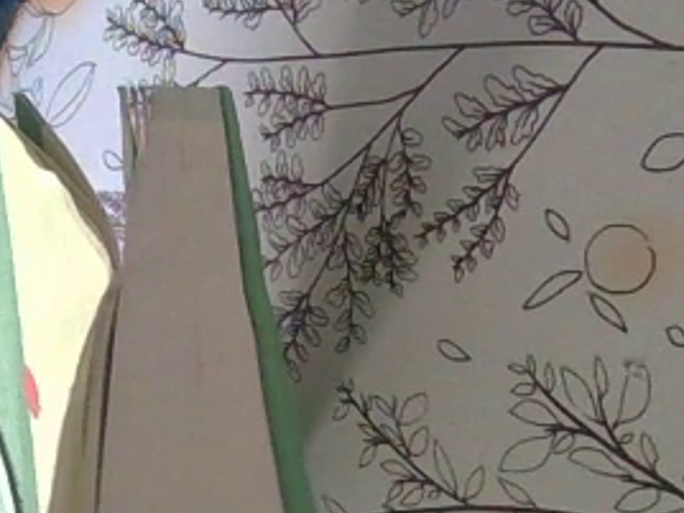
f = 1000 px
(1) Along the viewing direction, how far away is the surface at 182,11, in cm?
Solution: 18.2 centimeters.
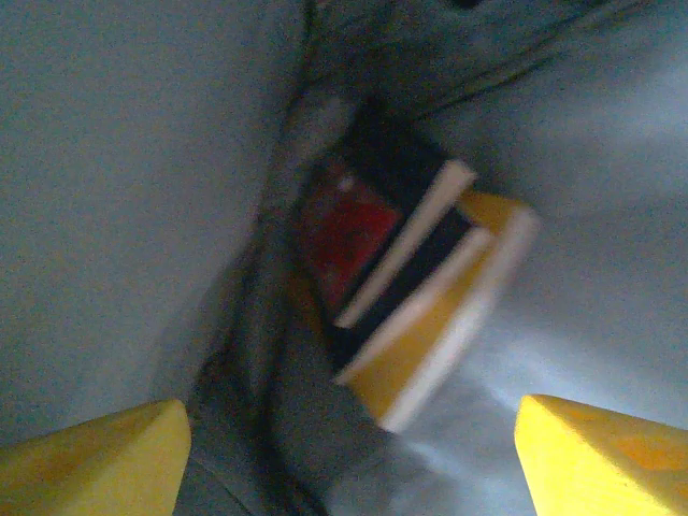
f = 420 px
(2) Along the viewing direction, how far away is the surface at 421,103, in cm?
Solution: 26.3 centimeters.
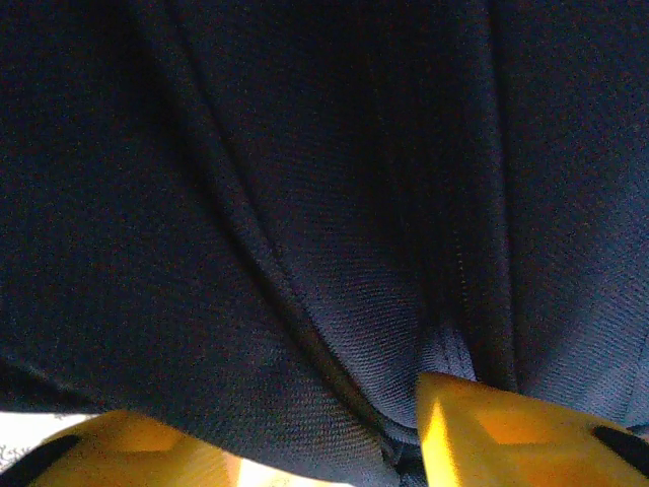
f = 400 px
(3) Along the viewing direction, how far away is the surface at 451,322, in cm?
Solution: 8.7 centimeters.
